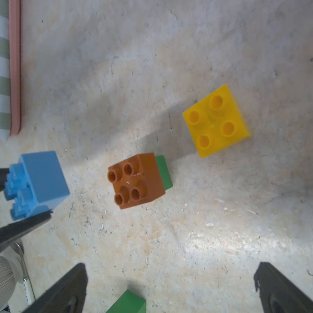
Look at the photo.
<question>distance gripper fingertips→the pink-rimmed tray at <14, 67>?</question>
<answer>It measures 13.8 in.</answer>
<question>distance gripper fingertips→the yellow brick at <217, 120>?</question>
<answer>It measures 3.2 in.</answer>
